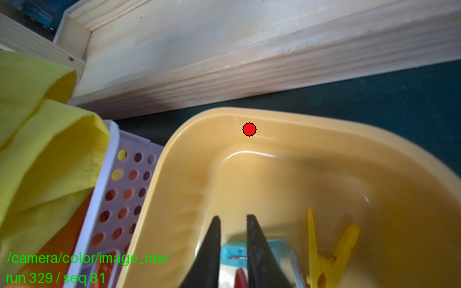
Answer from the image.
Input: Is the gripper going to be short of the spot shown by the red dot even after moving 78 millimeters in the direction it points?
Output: no
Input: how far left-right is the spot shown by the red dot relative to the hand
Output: right 14 millimeters
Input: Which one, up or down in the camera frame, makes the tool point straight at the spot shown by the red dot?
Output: up
